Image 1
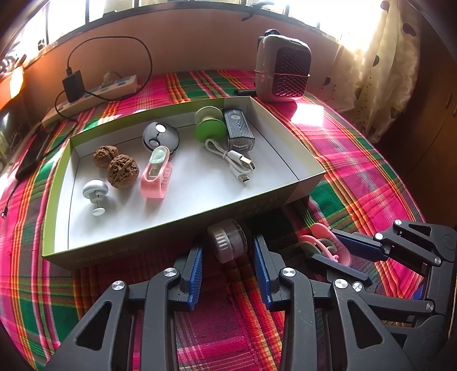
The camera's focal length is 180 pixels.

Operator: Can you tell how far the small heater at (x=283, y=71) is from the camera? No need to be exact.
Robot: Approx. 0.23 m.
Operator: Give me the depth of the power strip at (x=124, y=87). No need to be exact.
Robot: Approx. 0.26 m.
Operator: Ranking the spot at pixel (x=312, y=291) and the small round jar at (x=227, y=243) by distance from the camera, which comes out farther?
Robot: The small round jar at (x=227, y=243).
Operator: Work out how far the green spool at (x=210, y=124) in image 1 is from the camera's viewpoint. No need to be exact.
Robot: Approx. 0.17 m.
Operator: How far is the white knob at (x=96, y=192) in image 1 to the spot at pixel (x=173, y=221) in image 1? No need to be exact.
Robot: Approx. 0.09 m.
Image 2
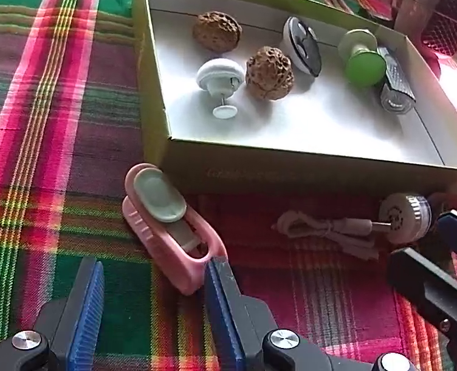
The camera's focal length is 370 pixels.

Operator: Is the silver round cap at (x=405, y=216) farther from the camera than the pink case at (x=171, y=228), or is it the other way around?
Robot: The silver round cap.
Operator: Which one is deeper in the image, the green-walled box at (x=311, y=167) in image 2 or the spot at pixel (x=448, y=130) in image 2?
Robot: The spot at pixel (x=448, y=130) in image 2.
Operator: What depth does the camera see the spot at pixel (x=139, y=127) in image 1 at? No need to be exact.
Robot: Approx. 0.18 m.
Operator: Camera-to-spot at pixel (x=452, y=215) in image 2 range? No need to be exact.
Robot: Approx. 0.17 m.
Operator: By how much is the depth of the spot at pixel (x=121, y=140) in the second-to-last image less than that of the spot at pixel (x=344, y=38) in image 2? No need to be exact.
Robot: 0.09 m.
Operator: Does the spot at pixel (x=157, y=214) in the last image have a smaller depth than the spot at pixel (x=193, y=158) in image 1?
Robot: Yes.
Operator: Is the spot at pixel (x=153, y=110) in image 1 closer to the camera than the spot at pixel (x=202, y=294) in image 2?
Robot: No.
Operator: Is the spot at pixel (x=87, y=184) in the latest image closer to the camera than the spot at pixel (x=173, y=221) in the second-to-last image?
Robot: No.
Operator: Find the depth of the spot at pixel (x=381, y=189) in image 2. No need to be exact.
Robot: Approx. 0.20 m.
